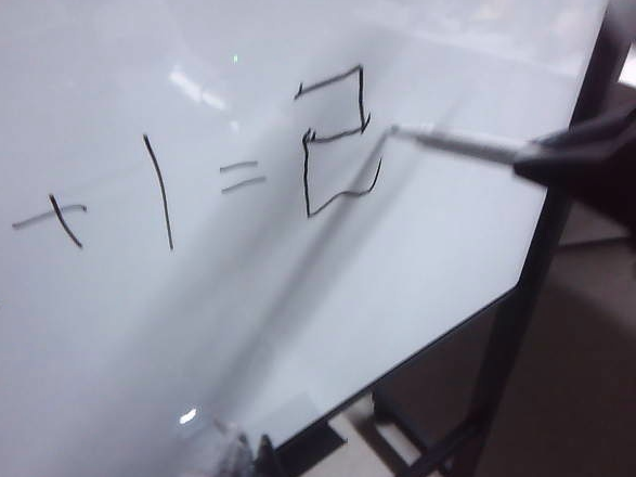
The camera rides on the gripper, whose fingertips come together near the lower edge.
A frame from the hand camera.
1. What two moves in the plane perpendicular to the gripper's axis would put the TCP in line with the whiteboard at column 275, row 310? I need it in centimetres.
left: 1.1; down: 14.0
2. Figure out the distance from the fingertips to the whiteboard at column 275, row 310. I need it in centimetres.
28.4
